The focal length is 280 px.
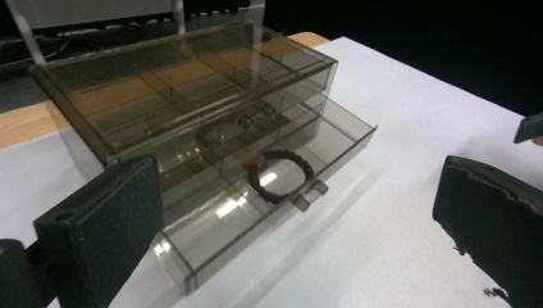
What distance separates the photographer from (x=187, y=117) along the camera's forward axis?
187mm

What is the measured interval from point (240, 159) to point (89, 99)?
13.6 centimetres

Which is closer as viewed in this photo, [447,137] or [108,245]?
[108,245]

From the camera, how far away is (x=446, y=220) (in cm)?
8.0

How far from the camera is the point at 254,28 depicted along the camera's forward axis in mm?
326

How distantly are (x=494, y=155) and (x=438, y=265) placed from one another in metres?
0.226

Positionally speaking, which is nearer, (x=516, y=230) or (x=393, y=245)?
(x=516, y=230)

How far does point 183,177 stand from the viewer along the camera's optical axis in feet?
0.689

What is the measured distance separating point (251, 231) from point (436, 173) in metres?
0.266

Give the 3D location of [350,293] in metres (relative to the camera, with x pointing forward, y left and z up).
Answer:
(0.223, -0.063, -0.112)

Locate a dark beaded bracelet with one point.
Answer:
[278,176]

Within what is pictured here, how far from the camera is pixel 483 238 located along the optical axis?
0.069m

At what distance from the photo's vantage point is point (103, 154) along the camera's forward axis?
0.503 ft

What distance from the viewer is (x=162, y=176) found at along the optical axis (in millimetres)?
192

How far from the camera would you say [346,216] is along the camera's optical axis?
0.906ft

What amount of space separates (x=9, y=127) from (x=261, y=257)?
337mm

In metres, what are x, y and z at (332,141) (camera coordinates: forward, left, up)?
(0.356, -0.077, 0.016)

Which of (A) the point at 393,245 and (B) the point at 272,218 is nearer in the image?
(B) the point at 272,218
